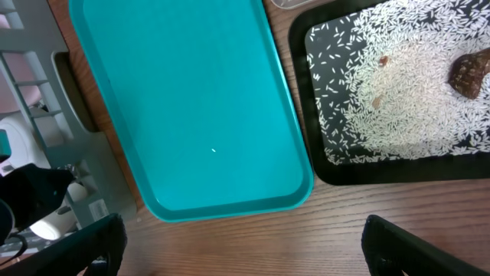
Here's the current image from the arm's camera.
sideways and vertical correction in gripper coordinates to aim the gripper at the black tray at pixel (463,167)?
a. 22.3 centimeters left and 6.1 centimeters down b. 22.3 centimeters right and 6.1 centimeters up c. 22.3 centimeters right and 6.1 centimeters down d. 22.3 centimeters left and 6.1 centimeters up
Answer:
c
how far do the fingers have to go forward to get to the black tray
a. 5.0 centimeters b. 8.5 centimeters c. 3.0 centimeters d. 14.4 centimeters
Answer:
d
